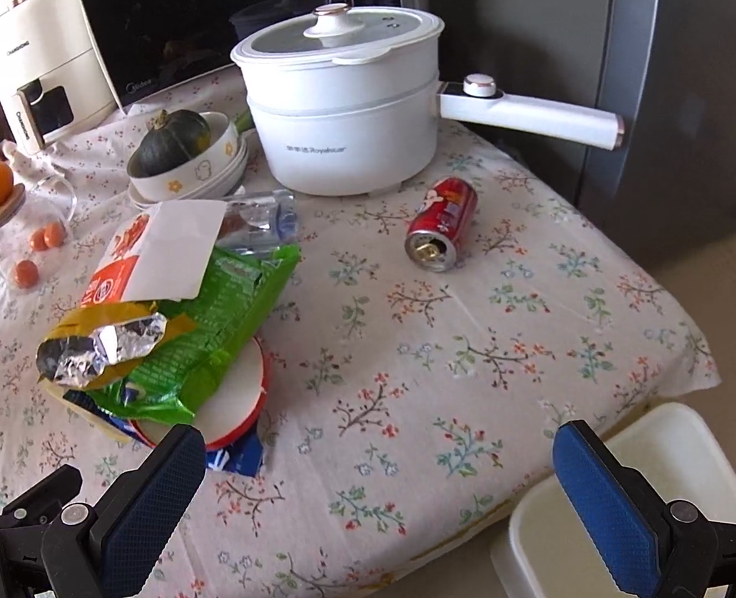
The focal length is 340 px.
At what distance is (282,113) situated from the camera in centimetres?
36.5

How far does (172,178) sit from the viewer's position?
40.6cm

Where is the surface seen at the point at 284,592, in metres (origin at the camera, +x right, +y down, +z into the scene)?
(-0.058, 0.196, 0.204)

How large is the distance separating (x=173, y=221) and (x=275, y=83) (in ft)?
0.539

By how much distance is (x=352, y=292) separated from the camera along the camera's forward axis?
14.06 inches

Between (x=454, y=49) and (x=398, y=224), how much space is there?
20.62 inches

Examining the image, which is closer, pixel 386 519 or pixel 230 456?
pixel 386 519

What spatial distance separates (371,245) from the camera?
394 mm

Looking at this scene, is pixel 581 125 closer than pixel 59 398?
No

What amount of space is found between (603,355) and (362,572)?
0.815ft

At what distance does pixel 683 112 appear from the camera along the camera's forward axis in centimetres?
36.6

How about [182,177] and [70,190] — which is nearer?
[182,177]

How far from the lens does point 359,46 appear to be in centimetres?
30.1

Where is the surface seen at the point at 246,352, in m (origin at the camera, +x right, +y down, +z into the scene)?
(-0.090, 0.039, 0.278)

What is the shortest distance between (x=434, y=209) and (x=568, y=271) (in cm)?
14.3

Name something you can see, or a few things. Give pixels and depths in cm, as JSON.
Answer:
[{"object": "white electric pot", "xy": [342, 111], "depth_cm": 34.6}, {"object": "white bin", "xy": [575, 565], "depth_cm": 30.1}, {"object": "red-rimmed white lid", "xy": [240, 398], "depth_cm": 25.6}, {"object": "empty red can", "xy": [440, 224], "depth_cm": 33.0}, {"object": "yellow foil-lined bag", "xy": [98, 343], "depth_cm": 20.3}]

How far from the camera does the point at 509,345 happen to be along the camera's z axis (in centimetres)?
30.1

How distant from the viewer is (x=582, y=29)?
365 millimetres
